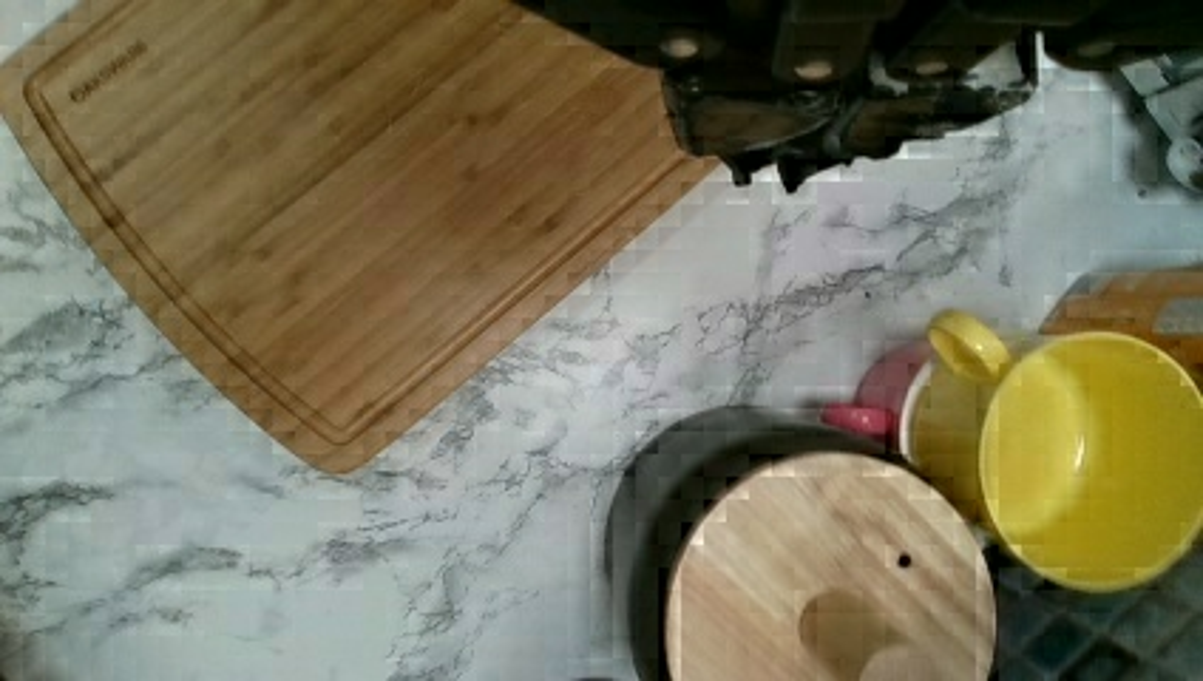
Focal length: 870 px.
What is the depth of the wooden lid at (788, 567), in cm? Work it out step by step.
Actual size: about 13.3 cm
Edges: (676, 567), (985, 567)
Apparent size = 985 - 676 = 309 px
Depth = focal length * actual size / apparent size = 870 * 13.3 / 309 = 37.4 cm
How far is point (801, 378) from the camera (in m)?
0.528
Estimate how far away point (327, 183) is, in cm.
48.7
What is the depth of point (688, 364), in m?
0.520
